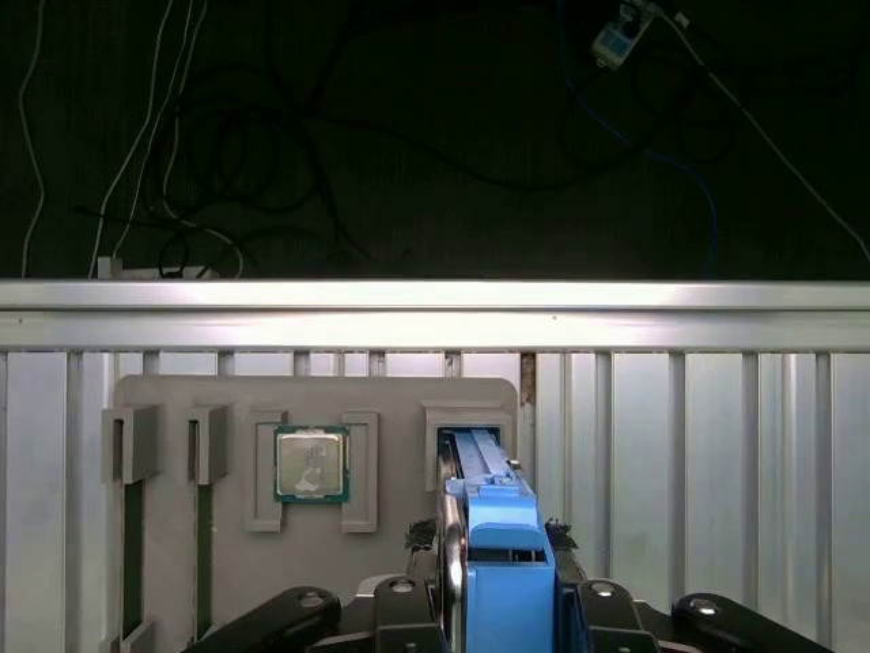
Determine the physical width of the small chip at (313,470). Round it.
Edge to edge, the small chip at (313,470) spans 3 centimeters.
